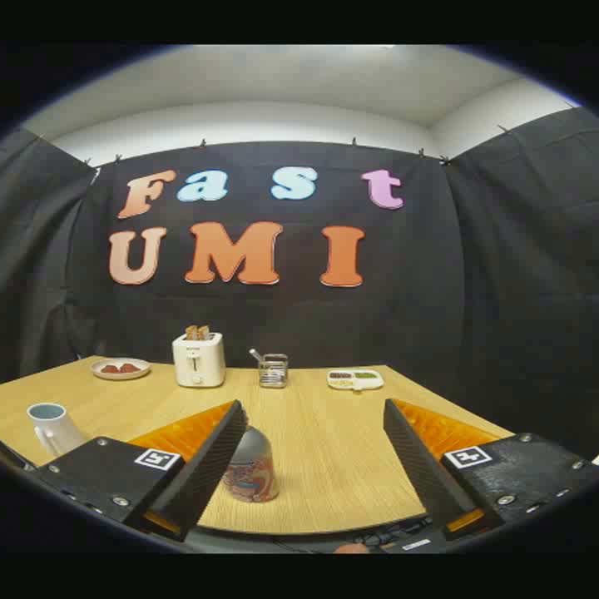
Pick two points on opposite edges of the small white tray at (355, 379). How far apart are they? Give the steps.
Real span: about 17.6 cm
Opposite edges: (326, 380), (383, 380)
Span in pixels = 383 - 326 = 57 px
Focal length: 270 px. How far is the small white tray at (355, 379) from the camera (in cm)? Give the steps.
Distance = focal length * real span / span in pixels = 270 * 17.6 / 57 = 83.4 cm
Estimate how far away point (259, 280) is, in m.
1.00
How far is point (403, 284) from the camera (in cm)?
101.9
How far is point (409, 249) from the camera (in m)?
1.02
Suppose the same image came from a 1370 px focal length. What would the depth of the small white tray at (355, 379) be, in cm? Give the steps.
Distance = focal length * real span / span in pixels = 1370 * 17.6 / 57 = 423.0 cm
